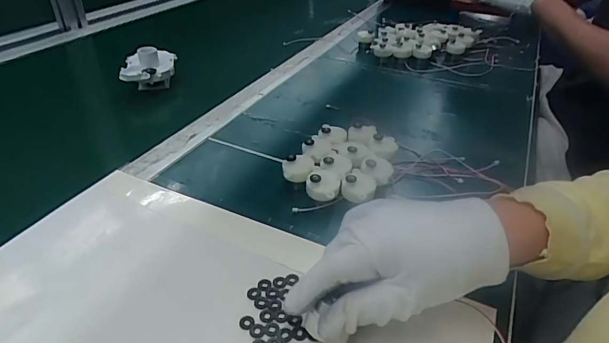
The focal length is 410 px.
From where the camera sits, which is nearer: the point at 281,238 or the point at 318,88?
the point at 281,238

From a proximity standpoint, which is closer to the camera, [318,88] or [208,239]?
[208,239]

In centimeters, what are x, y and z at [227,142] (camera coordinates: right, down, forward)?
(-9.2, -3.5, 48.2)

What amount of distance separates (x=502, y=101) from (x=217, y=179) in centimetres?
41.6

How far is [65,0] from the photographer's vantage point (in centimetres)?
76.3

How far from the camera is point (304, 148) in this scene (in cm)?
43.3

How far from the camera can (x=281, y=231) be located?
36.7 cm

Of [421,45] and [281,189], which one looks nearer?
[281,189]

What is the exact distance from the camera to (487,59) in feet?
2.304

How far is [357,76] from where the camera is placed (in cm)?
65.8

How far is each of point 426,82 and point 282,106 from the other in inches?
9.61

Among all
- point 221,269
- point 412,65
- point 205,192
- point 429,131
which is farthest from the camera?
point 412,65

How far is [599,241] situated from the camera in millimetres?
294

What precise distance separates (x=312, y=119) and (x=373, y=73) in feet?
0.627

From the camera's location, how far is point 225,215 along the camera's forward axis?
0.382 meters

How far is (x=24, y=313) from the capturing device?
0.289m

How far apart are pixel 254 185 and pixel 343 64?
0.364m

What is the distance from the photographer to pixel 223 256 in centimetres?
34.1

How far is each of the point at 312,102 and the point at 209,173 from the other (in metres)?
0.203

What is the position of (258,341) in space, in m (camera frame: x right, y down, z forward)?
(-0.031, 0.117, 0.279)

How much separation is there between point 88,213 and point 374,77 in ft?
1.493

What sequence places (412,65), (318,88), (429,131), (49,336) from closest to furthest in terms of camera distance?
(49,336), (429,131), (318,88), (412,65)

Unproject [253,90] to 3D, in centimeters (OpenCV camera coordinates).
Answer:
(-7.4, -11.9, 59.3)
